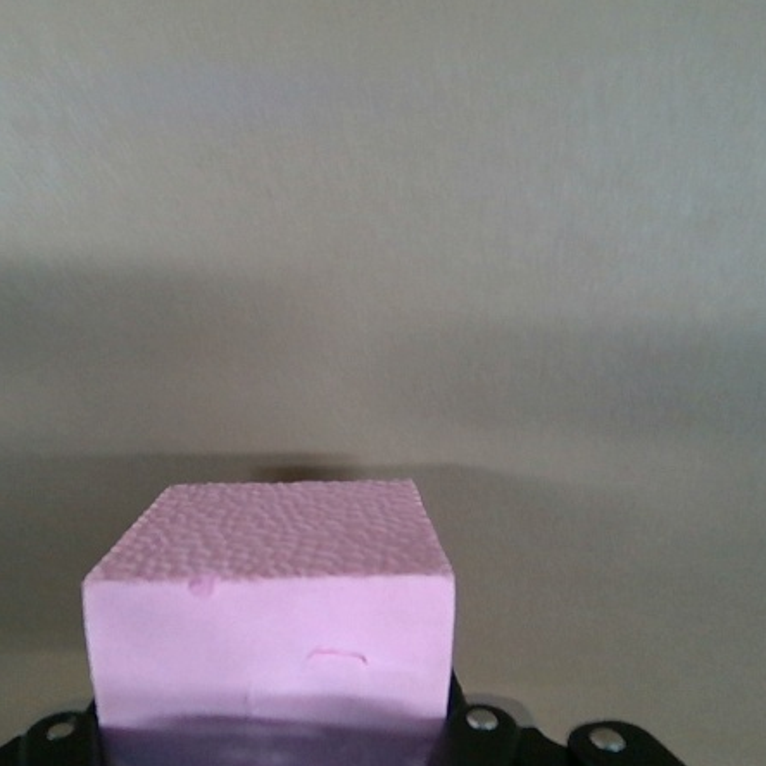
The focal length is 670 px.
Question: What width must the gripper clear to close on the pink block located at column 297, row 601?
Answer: Roughly 6.1 cm.

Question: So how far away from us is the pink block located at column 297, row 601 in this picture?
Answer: Depth: 11.0 cm.

